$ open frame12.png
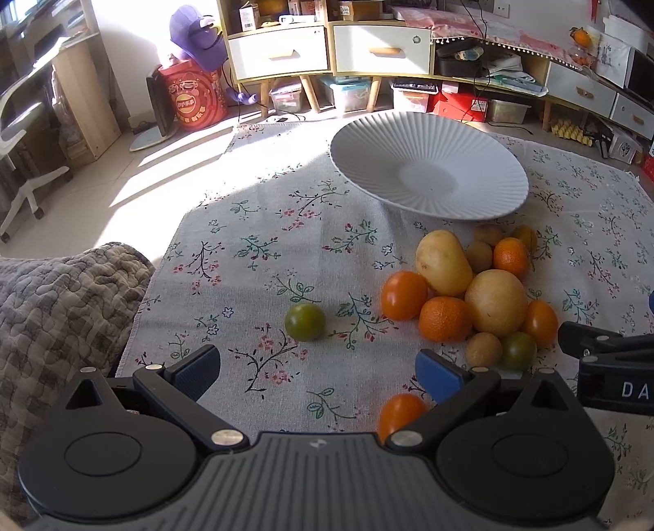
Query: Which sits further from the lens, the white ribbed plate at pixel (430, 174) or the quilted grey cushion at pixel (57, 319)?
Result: The white ribbed plate
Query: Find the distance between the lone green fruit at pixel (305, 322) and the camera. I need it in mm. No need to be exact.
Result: Roughly 194 millimetres
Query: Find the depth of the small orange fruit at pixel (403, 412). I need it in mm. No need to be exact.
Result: Roughly 149 millimetres
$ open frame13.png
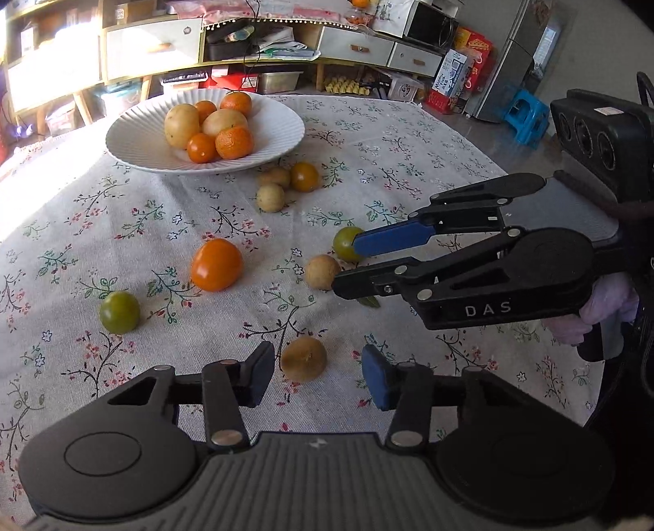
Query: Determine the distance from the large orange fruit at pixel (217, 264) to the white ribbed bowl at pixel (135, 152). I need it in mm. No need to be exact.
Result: Roughly 160 millimetres
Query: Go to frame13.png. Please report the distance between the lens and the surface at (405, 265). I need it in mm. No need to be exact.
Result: Roughly 152 millimetres
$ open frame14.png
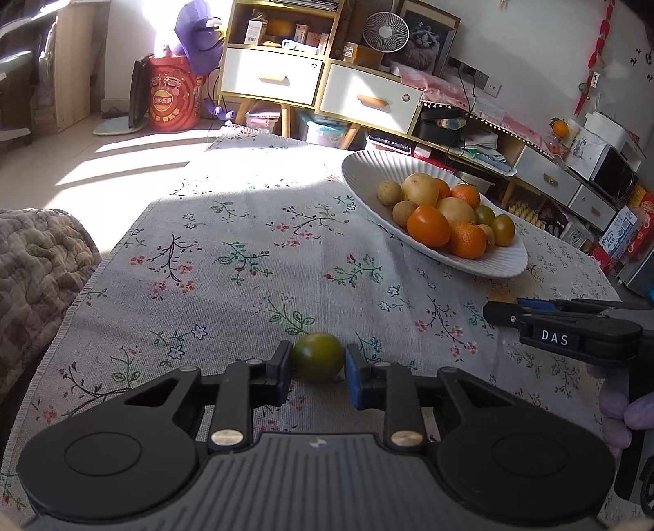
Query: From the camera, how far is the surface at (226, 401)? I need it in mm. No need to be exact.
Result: Roughly 75 millimetres
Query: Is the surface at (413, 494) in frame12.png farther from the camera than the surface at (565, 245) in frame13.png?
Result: Nope
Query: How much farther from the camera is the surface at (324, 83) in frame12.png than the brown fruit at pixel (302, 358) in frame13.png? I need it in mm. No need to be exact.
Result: 905 millimetres
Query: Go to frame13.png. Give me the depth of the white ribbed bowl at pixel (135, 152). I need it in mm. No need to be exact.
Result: Roughly 229 millimetres
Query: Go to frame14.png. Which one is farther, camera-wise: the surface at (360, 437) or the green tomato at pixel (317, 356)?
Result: The green tomato at pixel (317, 356)
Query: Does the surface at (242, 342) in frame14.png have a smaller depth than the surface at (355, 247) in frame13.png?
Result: Yep
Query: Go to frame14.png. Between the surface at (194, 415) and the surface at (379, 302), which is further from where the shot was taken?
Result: The surface at (379, 302)
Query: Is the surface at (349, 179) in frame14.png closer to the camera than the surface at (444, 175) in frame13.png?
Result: Yep
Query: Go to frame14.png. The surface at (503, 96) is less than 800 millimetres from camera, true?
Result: Nope
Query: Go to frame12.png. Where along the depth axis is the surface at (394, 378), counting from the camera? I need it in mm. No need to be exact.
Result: Roughly 184 millimetres
